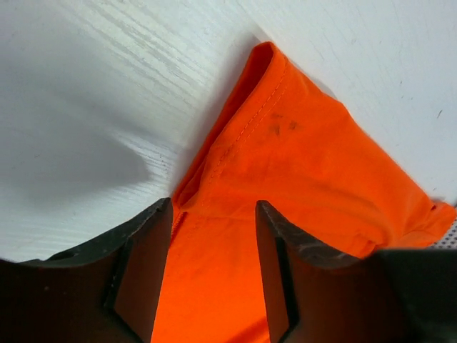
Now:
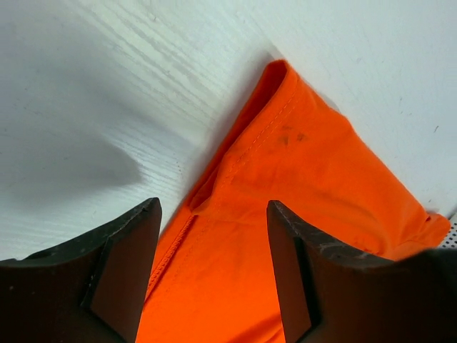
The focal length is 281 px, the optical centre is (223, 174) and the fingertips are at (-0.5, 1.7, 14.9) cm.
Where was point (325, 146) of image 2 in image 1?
[320, 134]
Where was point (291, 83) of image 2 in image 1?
[279, 67]
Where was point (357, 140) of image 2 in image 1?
[355, 127]
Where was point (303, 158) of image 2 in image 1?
[297, 148]
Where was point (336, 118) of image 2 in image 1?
[331, 104]
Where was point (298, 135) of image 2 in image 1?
[290, 123]
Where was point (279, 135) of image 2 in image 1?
[269, 124]
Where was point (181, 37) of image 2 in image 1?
[154, 19]
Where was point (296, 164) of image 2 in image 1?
[290, 155]
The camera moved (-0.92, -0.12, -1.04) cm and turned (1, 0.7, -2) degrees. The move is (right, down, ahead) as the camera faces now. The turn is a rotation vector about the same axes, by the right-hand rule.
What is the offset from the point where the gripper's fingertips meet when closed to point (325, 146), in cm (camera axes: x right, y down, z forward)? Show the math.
In image 1: (320, 134)
Lens distortion: small
With the camera's turn undone = (320, 134) rotated by (-1, -0.7, 2) degrees = (317, 142)
Disparity in x = 317 - 325 = -8 px, too small to triangulate
Estimated depth ≈ 22.2 cm
Right of the camera = (x - centre x) · depth / focal length = (325 - 223) · 22.2 / 281 = 8.1 cm
Down from the camera = (y - centre y) · depth / focal length = (146 - 174) · 22.2 / 281 = -2.2 cm
From the fingertips = (right, down, depth) - fingertips = (8.1, -2.2, 22.2) - (-0.5, 1.7, 14.9) = (8.6, -3.9, 7.3) cm
Would the fingertips close on that exact spot? no
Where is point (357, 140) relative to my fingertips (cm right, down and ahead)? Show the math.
In image 1: (355, 127)
Lens distortion: small
With the camera's turn undone = (355, 127) rotated by (-1, -0.7, 2) degrees = (352, 137)
Disparity in x = 352 - 357 = -5 px, too small to triangulate
Estimated depth ≈ 24.3 cm
Right of the camera = (x - centre x) · depth / focal length = (357 - 223) · 24.3 / 281 = 11.6 cm
Down from the camera = (y - centre y) · depth / focal length = (140 - 174) · 24.3 / 281 = -2.9 cm
From the fingertips = (right, down, depth) - fingertips = (11.6, -2.9, 24.3) - (-0.5, 1.7, 14.9) = (12.1, -4.6, 9.4) cm
Would the fingertips close on that exact spot? no
